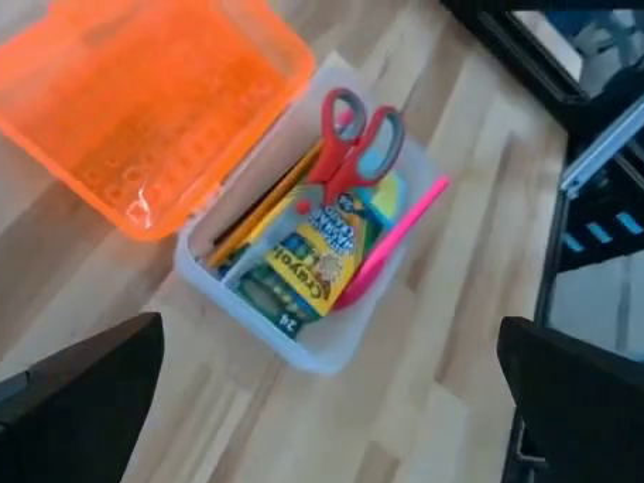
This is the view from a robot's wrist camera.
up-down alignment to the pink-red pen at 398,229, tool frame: Down 1.7in
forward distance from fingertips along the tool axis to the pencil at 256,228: 7.9in
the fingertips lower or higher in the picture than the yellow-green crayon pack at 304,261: Lower
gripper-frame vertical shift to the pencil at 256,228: Down 1.2in
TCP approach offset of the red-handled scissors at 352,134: 10.2in
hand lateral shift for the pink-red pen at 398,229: Right 2.5in
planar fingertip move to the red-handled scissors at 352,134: Right 1.1in, up 1.0in
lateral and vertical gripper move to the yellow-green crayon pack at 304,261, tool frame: Left 0.3in, down 2.0in
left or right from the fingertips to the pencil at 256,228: Left
